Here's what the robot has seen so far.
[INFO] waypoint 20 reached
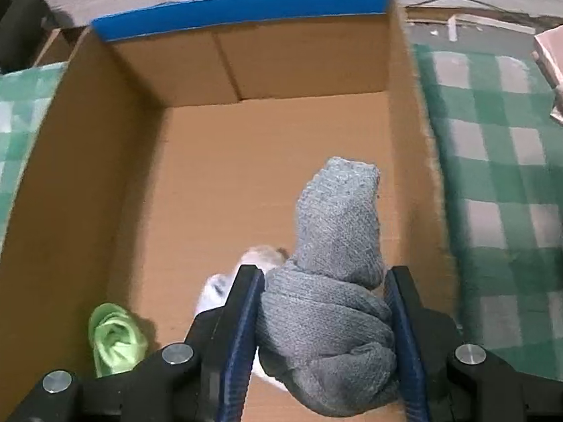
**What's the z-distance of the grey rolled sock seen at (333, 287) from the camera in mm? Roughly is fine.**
101

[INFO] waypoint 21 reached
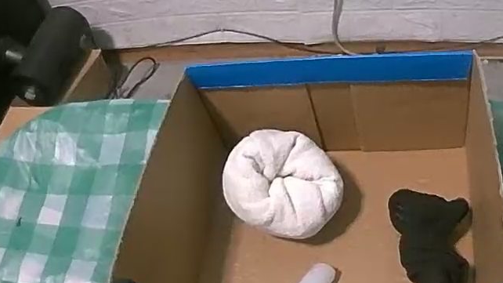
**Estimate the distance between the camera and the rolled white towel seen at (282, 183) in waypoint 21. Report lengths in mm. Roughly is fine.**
355

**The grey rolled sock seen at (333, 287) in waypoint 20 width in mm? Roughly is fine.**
34

